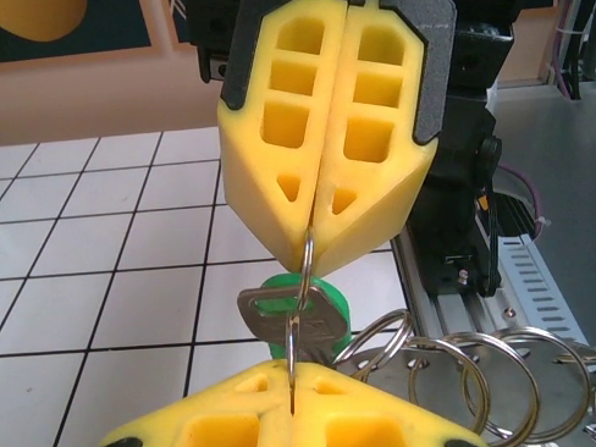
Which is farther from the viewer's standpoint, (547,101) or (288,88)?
(547,101)

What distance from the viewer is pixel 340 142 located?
0.350 feet

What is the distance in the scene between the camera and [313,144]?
0.106 metres

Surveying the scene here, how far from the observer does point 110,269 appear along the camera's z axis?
1.711ft

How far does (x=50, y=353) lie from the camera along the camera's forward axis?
1.458 feet

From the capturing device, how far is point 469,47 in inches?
5.81

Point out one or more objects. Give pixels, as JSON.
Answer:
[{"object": "keyring", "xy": [304, 280]}]

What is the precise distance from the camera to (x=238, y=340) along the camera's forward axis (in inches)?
17.38

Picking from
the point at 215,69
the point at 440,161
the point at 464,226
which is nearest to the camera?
the point at 215,69

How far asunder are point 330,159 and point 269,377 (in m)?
0.048

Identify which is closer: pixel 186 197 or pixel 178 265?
pixel 178 265

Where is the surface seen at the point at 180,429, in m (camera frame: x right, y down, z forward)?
(-0.017, 0.029, 0.068)

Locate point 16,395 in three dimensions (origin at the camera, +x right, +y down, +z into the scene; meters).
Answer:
(-0.246, 0.150, 0.414)

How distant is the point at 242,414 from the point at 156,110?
2.530 ft

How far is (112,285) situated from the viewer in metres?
0.502

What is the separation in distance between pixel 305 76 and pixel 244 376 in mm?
68

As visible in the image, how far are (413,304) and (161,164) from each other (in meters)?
0.398

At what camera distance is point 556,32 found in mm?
697
